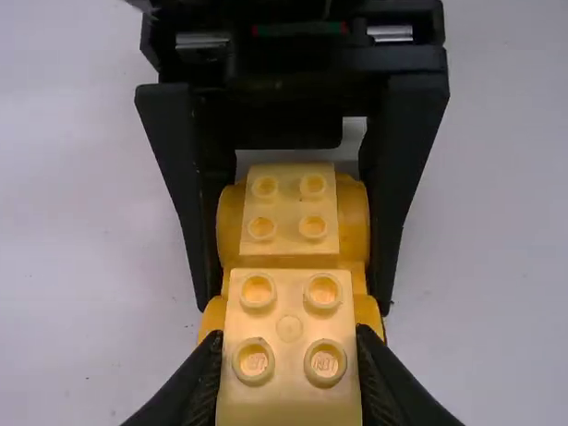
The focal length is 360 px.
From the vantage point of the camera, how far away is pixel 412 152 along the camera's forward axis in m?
0.112

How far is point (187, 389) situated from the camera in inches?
2.48

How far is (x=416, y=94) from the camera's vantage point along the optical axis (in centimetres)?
10.8

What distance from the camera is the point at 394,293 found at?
145 millimetres

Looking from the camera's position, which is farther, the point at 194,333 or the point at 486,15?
the point at 486,15

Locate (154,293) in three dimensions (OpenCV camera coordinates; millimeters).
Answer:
(-55, 34, 154)

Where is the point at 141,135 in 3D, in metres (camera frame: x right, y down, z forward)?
(-0.083, -0.045, 0.210)

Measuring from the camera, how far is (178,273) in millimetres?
158

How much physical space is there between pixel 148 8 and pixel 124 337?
0.120 meters

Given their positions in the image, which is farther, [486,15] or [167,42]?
[486,15]

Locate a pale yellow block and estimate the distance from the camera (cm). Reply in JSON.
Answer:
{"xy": [289, 360], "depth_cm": 8.2}

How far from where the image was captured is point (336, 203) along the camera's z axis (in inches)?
4.81

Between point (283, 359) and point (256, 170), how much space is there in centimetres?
7.2

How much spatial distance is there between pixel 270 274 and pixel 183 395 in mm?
39

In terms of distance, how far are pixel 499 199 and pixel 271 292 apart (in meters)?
0.130

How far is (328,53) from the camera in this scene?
0.113 m

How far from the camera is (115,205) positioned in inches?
7.18

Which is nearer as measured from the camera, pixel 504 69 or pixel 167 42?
pixel 167 42
